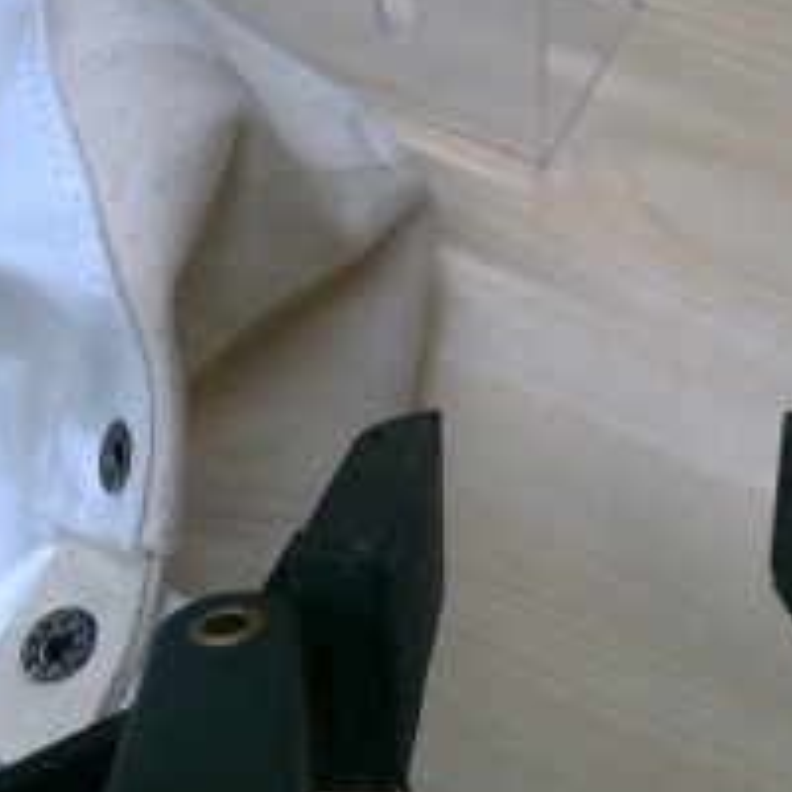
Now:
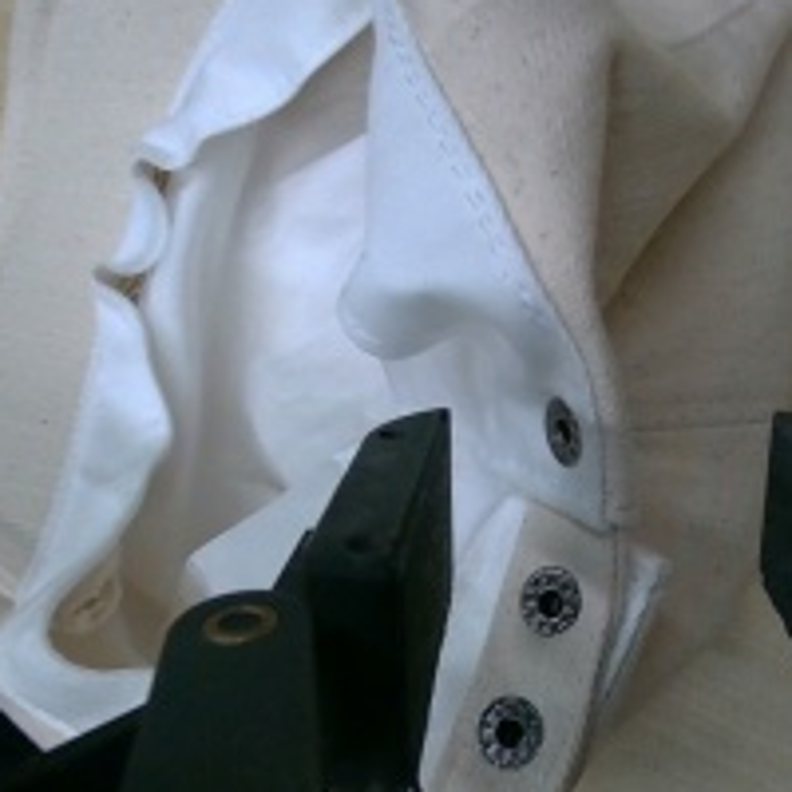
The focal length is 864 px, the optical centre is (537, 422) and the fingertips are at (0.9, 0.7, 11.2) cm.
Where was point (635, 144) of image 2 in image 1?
[250, 213]
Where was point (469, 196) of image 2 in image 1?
[64, 193]
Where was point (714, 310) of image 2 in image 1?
[316, 415]
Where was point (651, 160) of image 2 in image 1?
[264, 235]
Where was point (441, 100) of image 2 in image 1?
[61, 112]
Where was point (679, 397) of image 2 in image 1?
[265, 490]
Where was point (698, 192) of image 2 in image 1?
[316, 306]
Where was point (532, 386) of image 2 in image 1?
[94, 404]
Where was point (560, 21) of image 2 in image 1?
[197, 80]
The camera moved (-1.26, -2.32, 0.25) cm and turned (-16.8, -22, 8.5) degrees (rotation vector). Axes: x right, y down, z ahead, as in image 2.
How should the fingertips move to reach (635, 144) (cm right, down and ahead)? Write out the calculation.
Match in image 1: (250, 213)
Lens distortion: small
Corrected for the turn = (250, 213) rotated by (16.8, 22, -8.5) degrees = (532, -39)
Disparity in y = -39 - 144 = -183 px
Pixels from centre = -39 - 422 = -461 px
Depth = (focal length * move down - pixels from centre * move ahead) / disparity = (864 * (-2.32) - (-461) * 0.25) / (-183) = (-2004.48 - (-115.25)) / (-183) = -1889.23 / (-183) = 10.3 cm
Right of the camera = (x - centre x) * depth / focal length = (635 - 537) * 10.3 / 864 = 1.2 cm
Down from the camera = (y - centre y) * depth / focal length = (144 - 422) * 10.3 / 864 = -3.3 cm
Offset = (right, down, depth) - fingertips = (1.2, -3.3, 10.3) - (0.9, 0.7, 11.2) = (0.3, -4.0, -0.9) cm
Between the fingers? no
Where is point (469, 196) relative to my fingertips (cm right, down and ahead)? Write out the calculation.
Match in image 1: (64, 193)
Lens distortion: small
Corrected for the turn = (64, 193) rotated by (16.8, 22, -8.5) degrees = (363, -7)
Disparity in y = -7 - 196 = -203 px
Pixels from centre = -7 - 422 = -429 px
Depth = (focal length * move down - pixels from centre * move ahead) / disparity = (864 * (-2.32) - (-429) * 0.25) / (-203) = (-2004.48 - (-107.25)) / (-203) = -1897.23 / (-203) = 9.3 cm
Right of the camera = (x - centre x) * depth / focal length = (469 - 537) * 9.3 / 864 = -0.7 cm
Down from the camera = (y - centre y) * depth / focal length = (196 - 422) * 9.3 / 864 = -2.4 cm
Offset = (right, down, depth) - fingertips = (-0.7, -2.4, 9.3) - (0.9, 0.7, 11.2) = (-1.6, -3.1, -1.9) cm
Between the fingers? no
